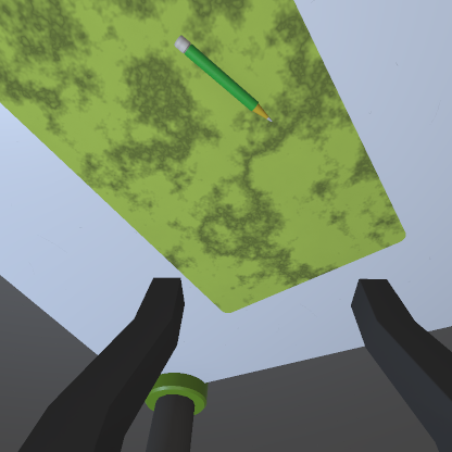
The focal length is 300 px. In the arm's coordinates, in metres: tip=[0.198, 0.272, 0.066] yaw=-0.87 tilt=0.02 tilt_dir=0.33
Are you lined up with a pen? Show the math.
Pen: pixel (220, 76)
Where the gripper would land: (252, 135)
Error right in the image ≈ -0.025 m
Error up in the image ≈ 0.047 m
Image right, in the arm's axes = (cos(yaw), sin(yaw)) = (cos(-0.87), sin(-0.87)) = (0.645, -0.764)
Image up, in the arm's axes = (-sin(yaw), cos(yaw)) = (0.764, 0.645)
Move = error right × image right + error up × image up = -0.025 × (0.645, -0.764) + 0.047 × (0.764, 0.645) = (0.020, 0.049) m
New position = tip + move = (0.198, 0.272) + (0.020, 0.049) = (0.218, 0.321) m
Length of the move = √(0.020² + 0.049²) = 0.053 m
Lined up (within 0.02 m)? 0.053 ≥ 0.02, so no
